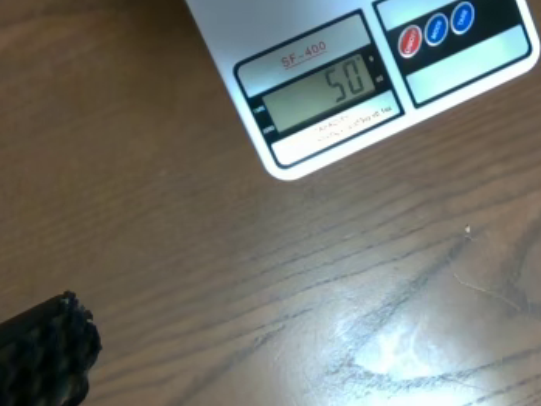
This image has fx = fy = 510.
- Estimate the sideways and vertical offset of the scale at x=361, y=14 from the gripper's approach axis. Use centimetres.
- You'd move 1.4 centimetres to the right and 2.7 centimetres up.
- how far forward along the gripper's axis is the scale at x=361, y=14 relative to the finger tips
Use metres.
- Estimated 0.173 metres.
